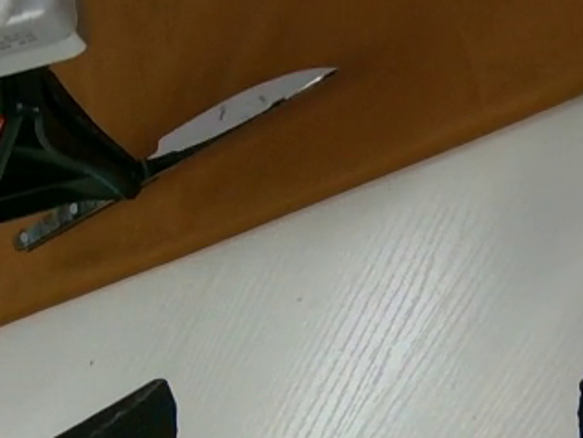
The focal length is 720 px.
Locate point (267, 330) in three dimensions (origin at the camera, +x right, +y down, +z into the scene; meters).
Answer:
(-0.012, 0.059, 0.380)

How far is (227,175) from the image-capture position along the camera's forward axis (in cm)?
40.5

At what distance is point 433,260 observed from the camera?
0.339 metres

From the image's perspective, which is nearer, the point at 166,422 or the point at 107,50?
the point at 166,422

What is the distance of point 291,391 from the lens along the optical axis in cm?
36.7

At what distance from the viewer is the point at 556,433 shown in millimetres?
296

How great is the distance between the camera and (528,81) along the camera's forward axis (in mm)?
325

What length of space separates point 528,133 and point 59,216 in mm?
275

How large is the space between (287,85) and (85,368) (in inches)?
8.14

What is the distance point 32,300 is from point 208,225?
14.1 cm

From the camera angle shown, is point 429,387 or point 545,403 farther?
point 429,387

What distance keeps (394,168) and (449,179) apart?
29mm

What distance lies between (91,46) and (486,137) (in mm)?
264

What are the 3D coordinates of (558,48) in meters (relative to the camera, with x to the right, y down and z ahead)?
(0.120, -0.077, 0.320)

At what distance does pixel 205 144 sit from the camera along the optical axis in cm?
40.4

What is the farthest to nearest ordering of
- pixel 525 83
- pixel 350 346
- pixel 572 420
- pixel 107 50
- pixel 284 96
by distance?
pixel 107 50, pixel 284 96, pixel 350 346, pixel 525 83, pixel 572 420

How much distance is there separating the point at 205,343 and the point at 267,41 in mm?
168

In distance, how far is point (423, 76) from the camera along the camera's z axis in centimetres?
35.4

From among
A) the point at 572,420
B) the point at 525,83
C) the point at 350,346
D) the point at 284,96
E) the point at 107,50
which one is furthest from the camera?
the point at 107,50

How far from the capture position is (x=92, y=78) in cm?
47.0

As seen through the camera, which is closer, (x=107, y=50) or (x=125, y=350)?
(x=125, y=350)

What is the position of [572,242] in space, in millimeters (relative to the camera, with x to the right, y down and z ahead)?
(124, 10, 306)

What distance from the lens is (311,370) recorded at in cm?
36.3
